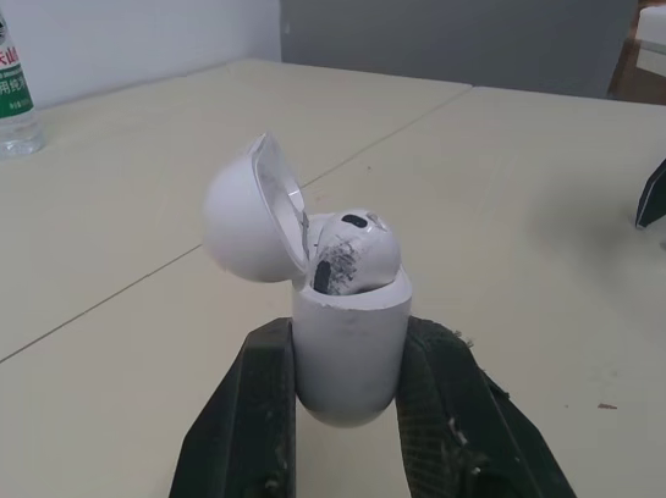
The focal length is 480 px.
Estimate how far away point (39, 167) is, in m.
0.421
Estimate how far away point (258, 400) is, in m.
0.067
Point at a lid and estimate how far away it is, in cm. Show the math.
Location: (253, 204)
Opposite edges: (252, 145), (256, 281)
Apparent size = sqrt((256 - 252)^2 + (281 - 145)^2) = 136 px
True size: about 2.1 cm
Distance from the camera = focal length * true size / apparent size = 480 * 2.1 / 136 = 7.4 cm
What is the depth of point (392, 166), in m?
0.410
